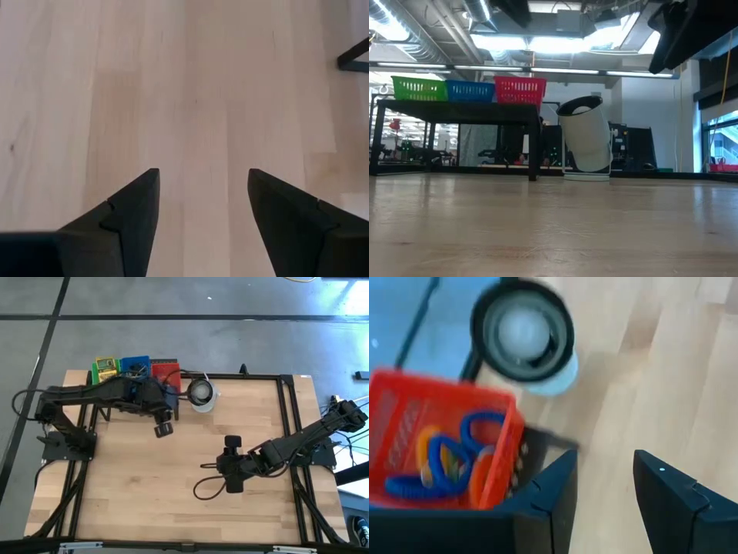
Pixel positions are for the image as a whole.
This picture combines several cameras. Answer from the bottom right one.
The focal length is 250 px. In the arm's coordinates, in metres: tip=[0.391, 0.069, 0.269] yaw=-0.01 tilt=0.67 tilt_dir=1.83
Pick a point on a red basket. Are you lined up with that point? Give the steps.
Red basket: pixel (387, 431)
Spot straight below the gripper: (628, 482)
Offset right in the image ≈ -0.233 m
Offset up in the image ≈ 0.047 m
Image right, in the arm's axes = (cos(yaw), sin(yaw)) = (cos(-0.01), sin(-0.01)) = (1.000, -0.010)
Image up, in the arm's axes = (-sin(yaw), cos(yaw)) = (0.010, 1.000)
Move = offset right × image right + offset up × image up = -0.233 × (1.000, -0.010) + 0.047 × (0.010, 1.000) = (-0.233, 0.049) m
New position = tip + move = (0.391, 0.069) + (-0.233, 0.049) = (0.158, 0.118) m
Distance to move = √((-0.233)² + 0.049²) = 0.238 m
Lined up (within 0.02 m)? 0.238 ≥ 0.02, so no
